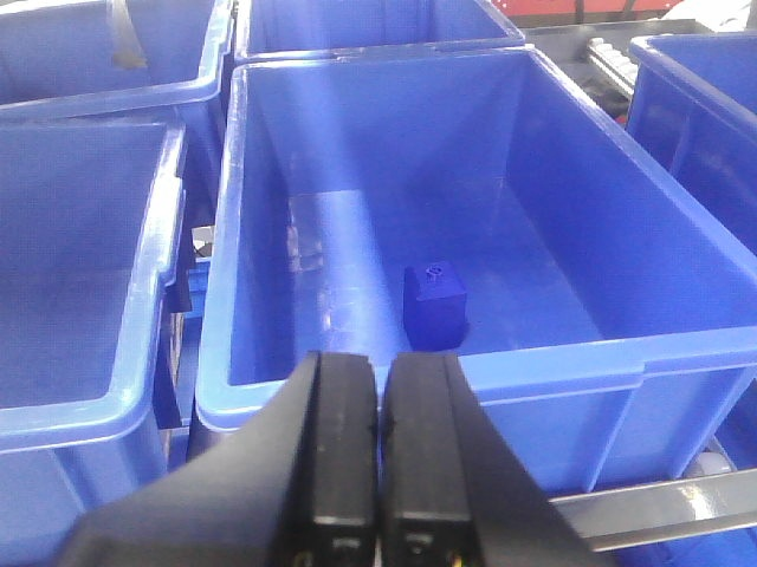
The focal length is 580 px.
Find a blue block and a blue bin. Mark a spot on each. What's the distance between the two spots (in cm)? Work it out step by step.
Blue block: pixel (434, 324), depth ≈ 51.4 cm
Blue bin: pixel (92, 195), depth ≈ 57.6 cm
Gap across the image ≈ 34.8 cm
Depth gap = 57.6 − 51.4 = 6.2 cm
Distance = √(gap across the image² + depth gap²) = √(34.8² + 6.2²) = 35.3 cm
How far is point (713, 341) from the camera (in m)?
0.33
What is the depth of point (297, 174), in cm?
72.8
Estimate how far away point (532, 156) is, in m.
0.68
